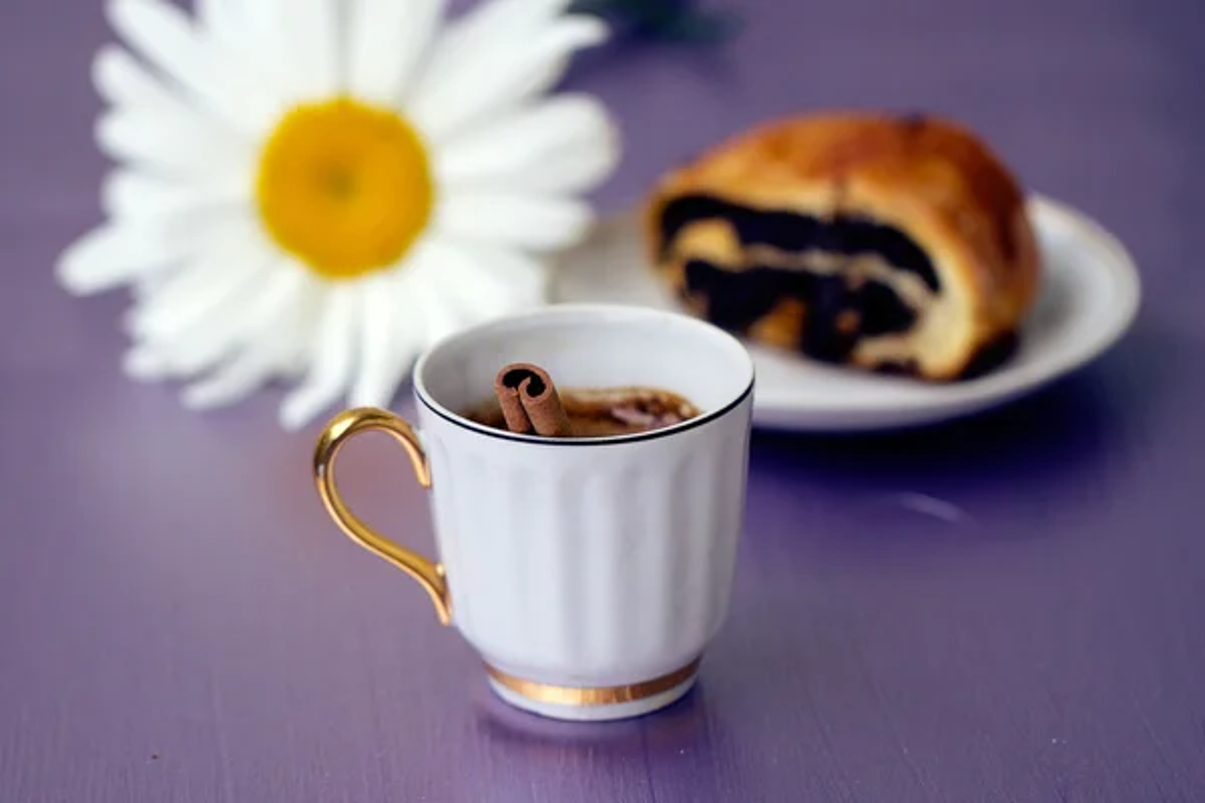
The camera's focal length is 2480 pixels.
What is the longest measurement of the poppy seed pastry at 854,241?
10 centimeters.
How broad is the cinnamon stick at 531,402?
1 centimeter.
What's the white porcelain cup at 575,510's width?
7 centimeters.
